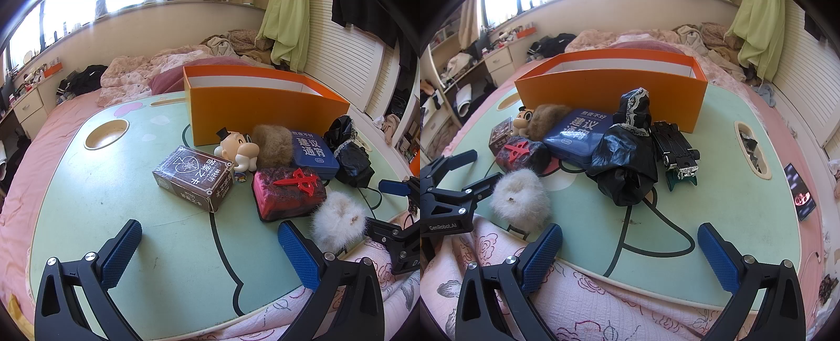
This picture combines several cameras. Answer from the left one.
Measured in 3D, the distance from the green lap table seen at <105, 205> to the brown card box seen at <194, 178> is 8.7 cm.
The direct distance between the rumpled quilt seen at <131, 76> and the cartoon figurine seen at <239, 152> works out to 71.3 cm.
From the orange box seen at <262, 110> to the brown fur ball seen at <273, 146> it is 4.3 cm.
The green lap table seen at <105, 205> appears at a camera distance of 12.4 cm.
Comparing the orange box seen at <262, 110> with the rumpled quilt seen at <131, 76>, the nearer to the camera is the orange box.
